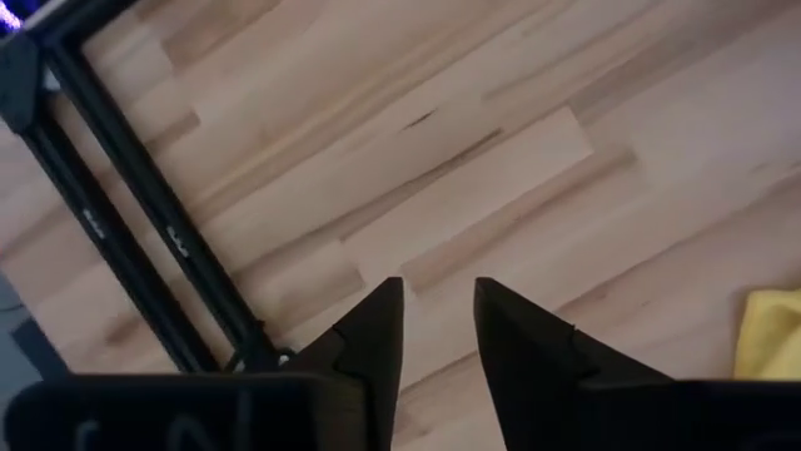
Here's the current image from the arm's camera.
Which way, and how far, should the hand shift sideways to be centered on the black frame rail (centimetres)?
Left: 29.7 cm
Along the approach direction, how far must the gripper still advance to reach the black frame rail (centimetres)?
24.9 cm
